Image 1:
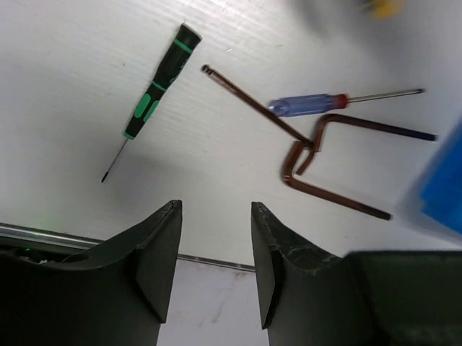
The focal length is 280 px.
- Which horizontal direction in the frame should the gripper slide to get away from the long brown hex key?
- left
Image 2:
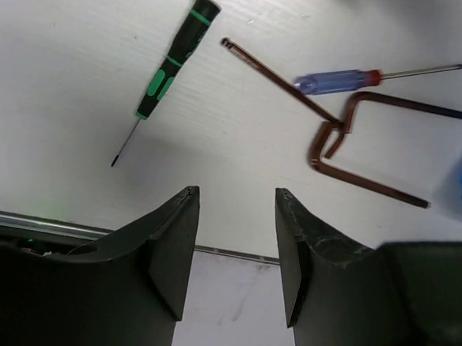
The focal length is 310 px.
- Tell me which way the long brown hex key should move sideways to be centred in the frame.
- left
